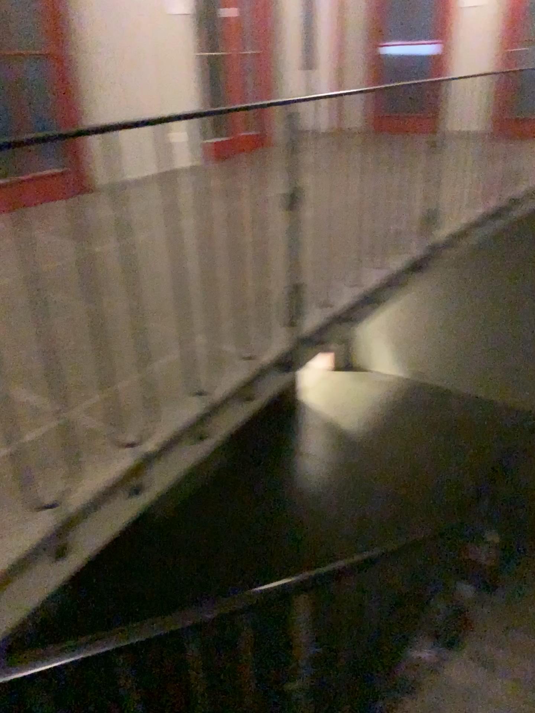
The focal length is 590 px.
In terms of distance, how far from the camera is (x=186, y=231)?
13.1 feet

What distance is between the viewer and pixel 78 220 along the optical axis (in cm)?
447

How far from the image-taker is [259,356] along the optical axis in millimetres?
2330

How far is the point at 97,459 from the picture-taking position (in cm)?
180

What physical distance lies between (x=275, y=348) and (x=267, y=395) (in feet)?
1.33

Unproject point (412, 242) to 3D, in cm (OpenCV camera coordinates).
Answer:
(91, -66, 368)

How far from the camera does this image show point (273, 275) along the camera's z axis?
3.14 meters

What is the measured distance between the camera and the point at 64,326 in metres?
2.62

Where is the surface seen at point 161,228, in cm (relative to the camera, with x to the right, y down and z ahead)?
(-72, -83, 407)

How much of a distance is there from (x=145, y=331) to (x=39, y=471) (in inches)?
38.5

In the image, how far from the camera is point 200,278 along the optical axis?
3.11 metres

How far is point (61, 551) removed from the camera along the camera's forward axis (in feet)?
5.26

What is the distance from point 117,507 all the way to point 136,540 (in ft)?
0.53

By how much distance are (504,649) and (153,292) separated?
267 cm

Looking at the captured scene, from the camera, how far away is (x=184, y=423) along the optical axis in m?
1.88

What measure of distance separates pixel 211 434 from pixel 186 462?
0.49 feet

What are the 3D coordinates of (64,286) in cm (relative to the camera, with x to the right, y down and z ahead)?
(-106, -33, 310)
